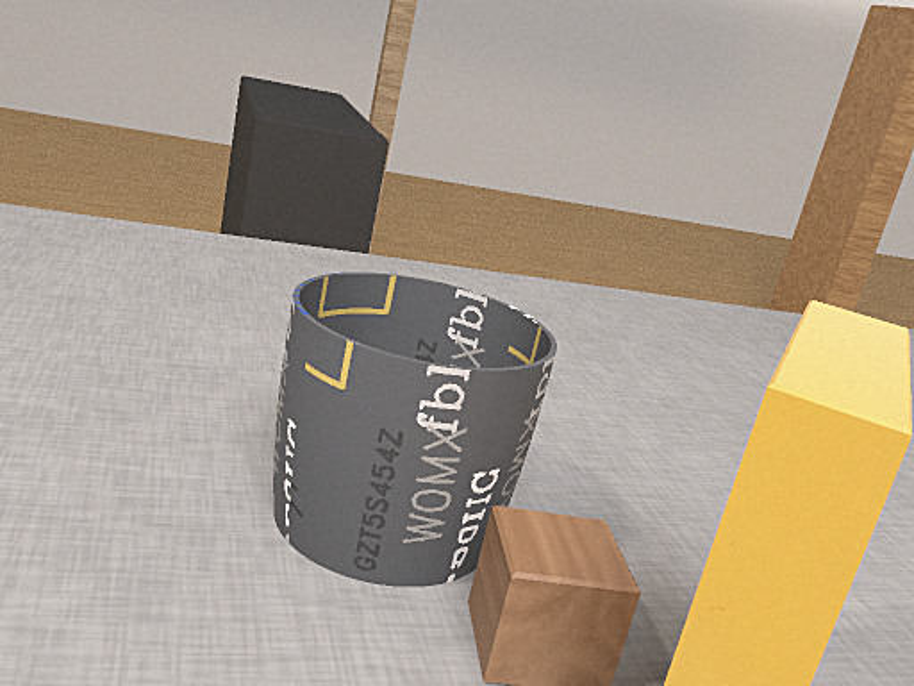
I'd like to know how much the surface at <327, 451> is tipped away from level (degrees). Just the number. 87
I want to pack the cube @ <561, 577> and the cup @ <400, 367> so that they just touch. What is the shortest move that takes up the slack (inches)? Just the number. 0.3
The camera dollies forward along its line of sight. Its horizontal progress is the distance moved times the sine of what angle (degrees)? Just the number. 71
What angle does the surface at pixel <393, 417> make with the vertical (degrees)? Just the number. 1
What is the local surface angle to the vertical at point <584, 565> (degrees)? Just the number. 90
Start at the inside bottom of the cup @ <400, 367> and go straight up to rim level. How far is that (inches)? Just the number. 2.8
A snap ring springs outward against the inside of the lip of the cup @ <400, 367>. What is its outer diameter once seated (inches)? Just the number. 3.2
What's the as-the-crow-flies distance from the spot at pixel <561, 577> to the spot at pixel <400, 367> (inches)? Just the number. 2.8
